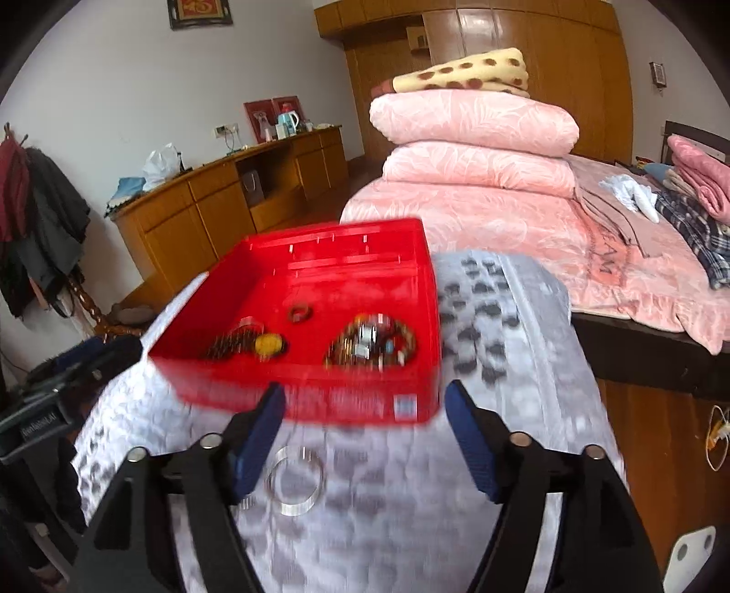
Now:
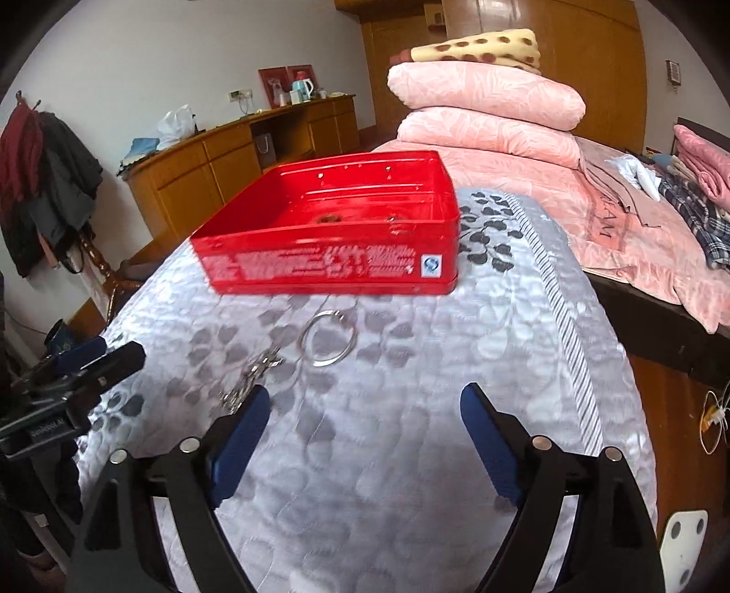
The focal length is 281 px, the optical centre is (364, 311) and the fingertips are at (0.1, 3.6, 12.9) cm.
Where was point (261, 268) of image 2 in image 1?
[223, 394]
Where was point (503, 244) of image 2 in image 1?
[496, 343]
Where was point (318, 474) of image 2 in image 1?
out of view
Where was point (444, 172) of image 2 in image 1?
[426, 244]
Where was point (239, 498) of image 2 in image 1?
out of view
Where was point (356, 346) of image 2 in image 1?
[324, 492]
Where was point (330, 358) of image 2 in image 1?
[299, 501]
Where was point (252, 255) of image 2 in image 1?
[213, 382]
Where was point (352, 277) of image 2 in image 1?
[320, 412]
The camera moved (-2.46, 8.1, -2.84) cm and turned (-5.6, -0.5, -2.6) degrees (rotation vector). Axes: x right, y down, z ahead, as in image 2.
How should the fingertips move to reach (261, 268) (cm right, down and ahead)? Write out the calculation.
In image 1: (223, 394)
Lens distortion: too large to triangulate
Estimated depth ≈ 23.5 cm
Right of the camera ≈ -9.2 cm
Down from the camera ≈ -3.7 cm
From the fingertips = (right, down, depth) - fingertips = (-9.2, -3.7, 23.5) - (0.1, 3.6, 12.9) = (-9.3, -7.3, 10.6) cm
Would closing now pinch that exact spot? no
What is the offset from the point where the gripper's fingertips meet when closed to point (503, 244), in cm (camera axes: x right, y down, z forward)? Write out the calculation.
In image 1: (496, 343)
Lens distortion: too large to triangulate
Estimated depth ≈ 26.8 cm
Right of the camera ≈ 14.8 cm
Down from the camera ≈ -7.1 cm
From the fingertips = (right, down, depth) - fingertips = (14.8, -7.1, 26.8) - (0.1, 3.6, 12.9) = (14.7, -10.7, 13.9) cm
Would closing now pinch that exact spot? no
